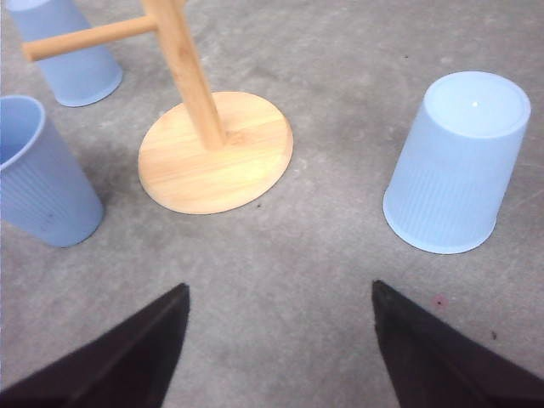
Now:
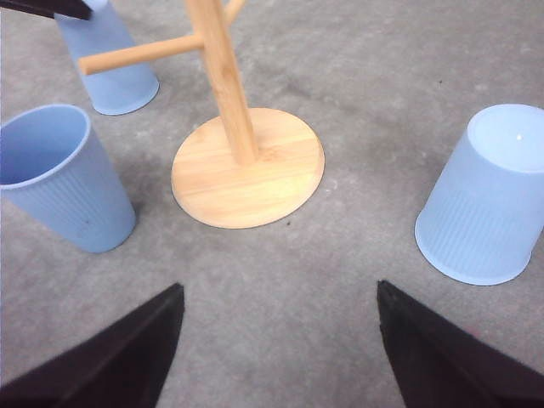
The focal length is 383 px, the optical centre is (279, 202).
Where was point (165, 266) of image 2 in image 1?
[135, 256]
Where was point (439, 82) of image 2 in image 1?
[405, 57]
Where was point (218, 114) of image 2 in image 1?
[182, 99]
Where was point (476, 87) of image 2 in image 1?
[442, 60]
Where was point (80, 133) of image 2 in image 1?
[34, 124]
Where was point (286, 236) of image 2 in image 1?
[257, 219]
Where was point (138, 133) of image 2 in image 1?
[103, 124]
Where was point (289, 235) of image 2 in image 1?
[260, 218]
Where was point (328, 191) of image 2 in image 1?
[298, 171]
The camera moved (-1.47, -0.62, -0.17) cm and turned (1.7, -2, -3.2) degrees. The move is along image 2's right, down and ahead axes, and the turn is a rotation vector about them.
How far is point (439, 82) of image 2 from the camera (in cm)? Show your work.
In image 1: (405, 57)
Lens distortion: small
Without the rotation = (405, 57) rotated by (-1.7, 2, 3.2) degrees = (426, 76)
Parallax in x = 426 - 439 = -13 px
Pixels from centre = 426 - 279 = 147 px
Depth = (focal length * move right - pixels from centre * move ahead) / parallax = (383 * (-1.47) - 147 * (-0.17)) / (-13) = (-563.01 - (-24.99)) / (-13) = -538.02 / (-13) = 41.4 cm
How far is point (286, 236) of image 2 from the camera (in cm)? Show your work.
In image 1: (257, 219)
Lens distortion: small
Without the rotation = (257, 219) rotated by (-1.7, 2, 3.2) degrees = (269, 229)
Parallax in x = 269 - 286 = -17 px
Pixels from centre = 269 - 279 = -10 px
Depth = (focal length * move right - pixels from centre * move ahead) / parallax = (383 * (-1.47) - (-10) * (-0.17)) / (-17) = (-563.01 - 1.7) / (-17) = -564.71 / (-17) = 33.2 cm
